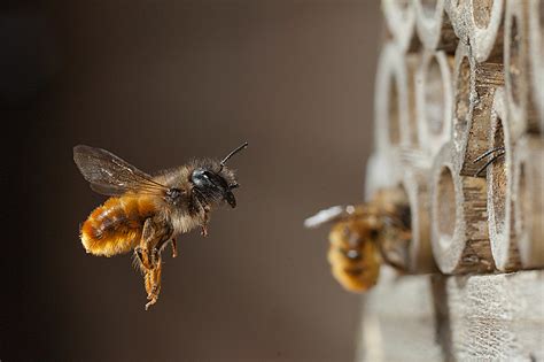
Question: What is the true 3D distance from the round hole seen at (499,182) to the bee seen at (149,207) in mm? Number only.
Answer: 27

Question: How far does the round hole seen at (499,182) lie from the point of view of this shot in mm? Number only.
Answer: 87

